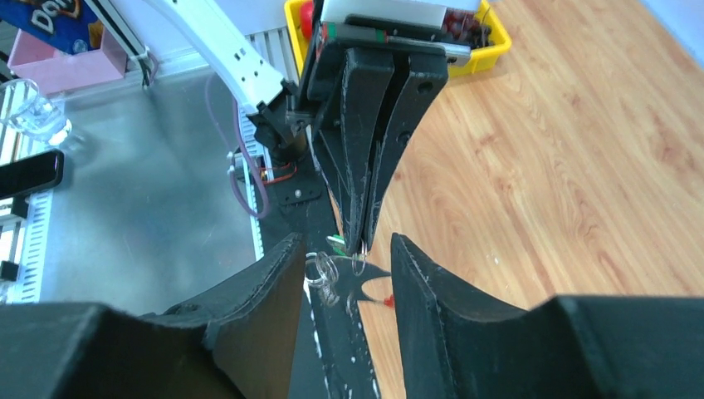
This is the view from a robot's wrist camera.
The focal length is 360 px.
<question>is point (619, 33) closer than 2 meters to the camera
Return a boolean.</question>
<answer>True</answer>
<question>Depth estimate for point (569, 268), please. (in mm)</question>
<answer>504</answer>
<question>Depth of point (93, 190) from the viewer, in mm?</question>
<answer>614</answer>
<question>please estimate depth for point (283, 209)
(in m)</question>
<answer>0.57</answer>
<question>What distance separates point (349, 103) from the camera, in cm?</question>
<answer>17</answer>
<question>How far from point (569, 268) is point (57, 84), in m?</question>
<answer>0.97</answer>
